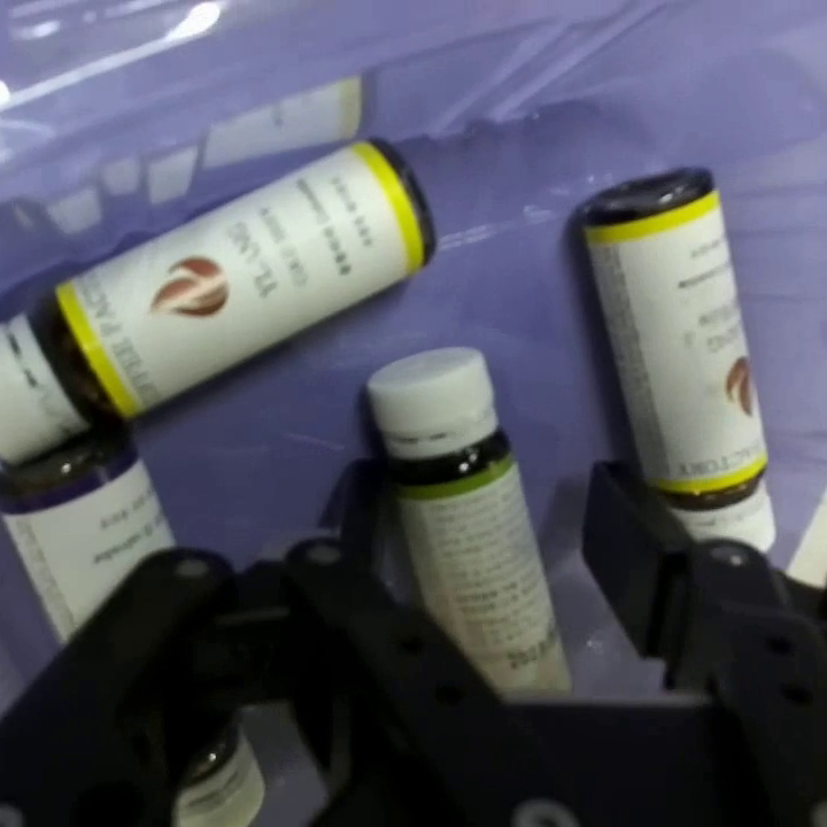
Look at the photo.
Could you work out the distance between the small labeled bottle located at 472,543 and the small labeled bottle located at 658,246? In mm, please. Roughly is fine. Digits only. 65
